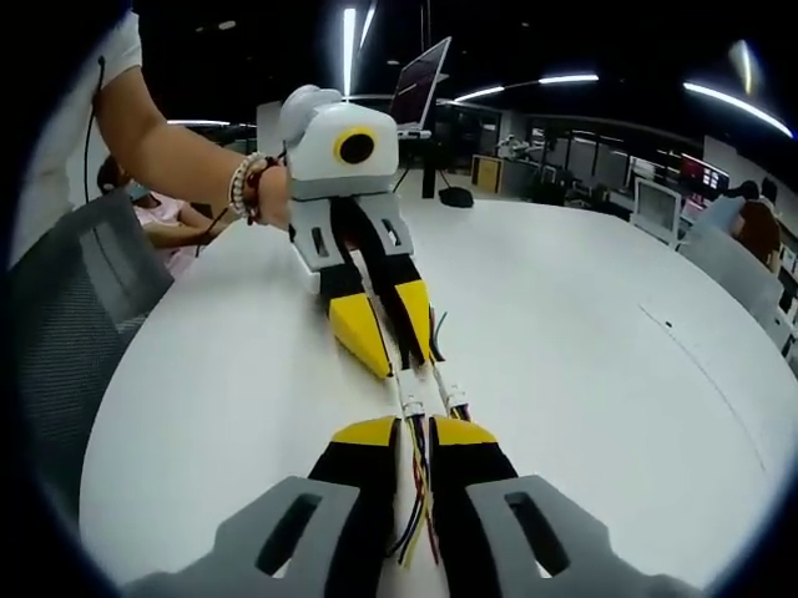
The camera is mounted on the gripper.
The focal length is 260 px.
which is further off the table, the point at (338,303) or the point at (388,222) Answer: the point at (388,222)
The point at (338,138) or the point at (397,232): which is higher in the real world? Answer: the point at (338,138)
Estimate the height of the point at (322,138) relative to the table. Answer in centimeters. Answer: roughly 13.5 cm
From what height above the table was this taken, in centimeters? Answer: roughly 12.9 cm
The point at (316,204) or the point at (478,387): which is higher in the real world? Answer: the point at (316,204)
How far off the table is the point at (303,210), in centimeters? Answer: roughly 8.5 cm
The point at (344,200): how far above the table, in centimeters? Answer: roughly 8.6 cm
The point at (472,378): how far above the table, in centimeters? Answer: roughly 0.0 cm
